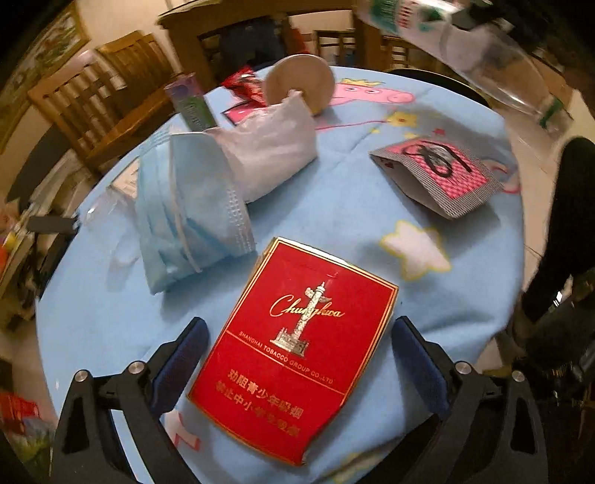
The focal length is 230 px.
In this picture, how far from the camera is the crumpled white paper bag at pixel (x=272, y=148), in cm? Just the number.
13.6

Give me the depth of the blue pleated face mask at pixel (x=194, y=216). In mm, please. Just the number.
103

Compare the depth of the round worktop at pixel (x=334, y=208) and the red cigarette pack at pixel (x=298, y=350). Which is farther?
round worktop

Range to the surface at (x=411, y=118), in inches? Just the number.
7.1

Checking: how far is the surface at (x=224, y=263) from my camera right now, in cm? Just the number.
13.3

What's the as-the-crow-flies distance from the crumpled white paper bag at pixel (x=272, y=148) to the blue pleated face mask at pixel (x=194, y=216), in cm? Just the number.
6.9

